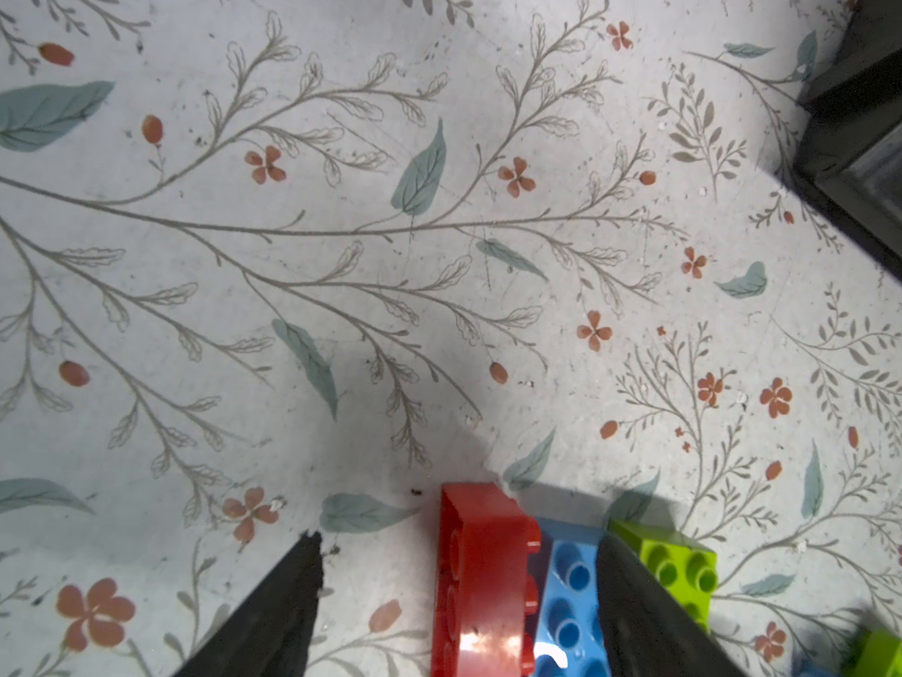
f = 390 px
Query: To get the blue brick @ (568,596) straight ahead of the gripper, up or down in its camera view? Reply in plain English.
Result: For the jaws to point directly at the blue brick @ (568,596), the camera frame direction is down.
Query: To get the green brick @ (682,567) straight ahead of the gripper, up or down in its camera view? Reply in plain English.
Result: For the jaws to point directly at the green brick @ (682,567), the camera frame direction is down.
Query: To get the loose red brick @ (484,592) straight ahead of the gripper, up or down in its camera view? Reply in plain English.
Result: For the jaws to point directly at the loose red brick @ (484,592), the camera frame direction is down.
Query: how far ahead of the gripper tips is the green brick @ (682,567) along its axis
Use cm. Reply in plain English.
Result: The axial distance from the jaws to the green brick @ (682,567) is 2cm.
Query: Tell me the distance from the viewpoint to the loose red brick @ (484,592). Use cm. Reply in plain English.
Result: From the lens, the loose red brick @ (484,592) is about 10cm away.
